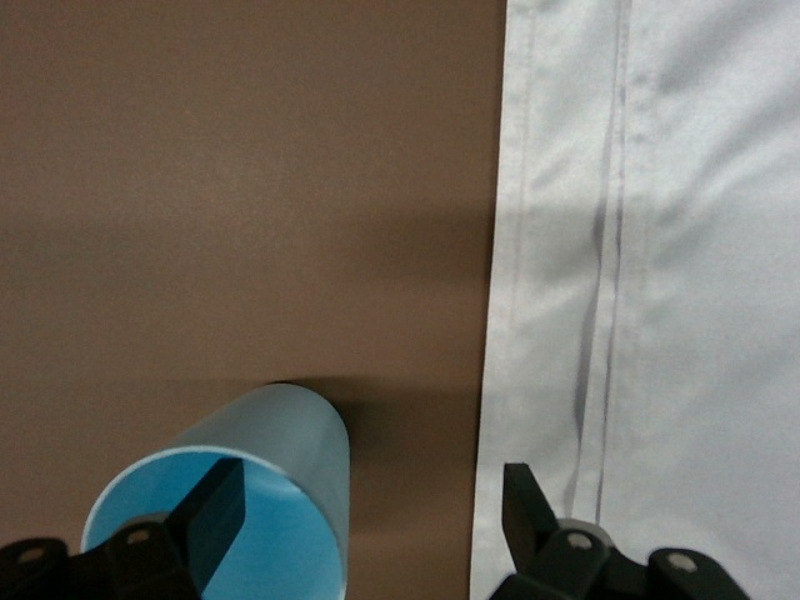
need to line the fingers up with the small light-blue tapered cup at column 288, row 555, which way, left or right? left
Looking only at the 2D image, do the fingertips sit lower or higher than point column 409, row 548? higher
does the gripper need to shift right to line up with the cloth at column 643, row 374 yes
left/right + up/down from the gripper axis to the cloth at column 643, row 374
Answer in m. right by 0.112 m and up by 0.029 m
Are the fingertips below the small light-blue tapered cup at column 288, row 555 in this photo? no
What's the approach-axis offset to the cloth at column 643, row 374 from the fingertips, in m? about 0.044 m
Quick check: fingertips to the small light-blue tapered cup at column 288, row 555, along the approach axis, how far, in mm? about 21 mm
